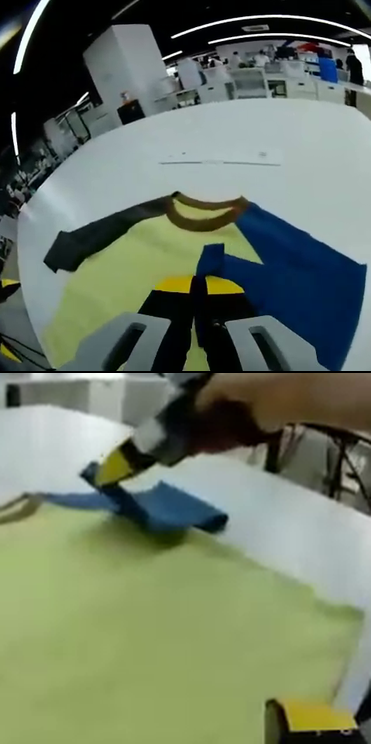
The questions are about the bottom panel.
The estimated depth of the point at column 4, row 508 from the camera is 16.8 inches.
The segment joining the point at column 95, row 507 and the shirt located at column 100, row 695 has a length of 11.6 inches.
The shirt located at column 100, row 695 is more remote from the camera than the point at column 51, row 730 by 1.3 inches.
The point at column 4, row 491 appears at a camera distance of 18.9 inches.
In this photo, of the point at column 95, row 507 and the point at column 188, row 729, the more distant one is the point at column 95, row 507.
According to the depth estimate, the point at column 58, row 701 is 8.5 inches from the camera.
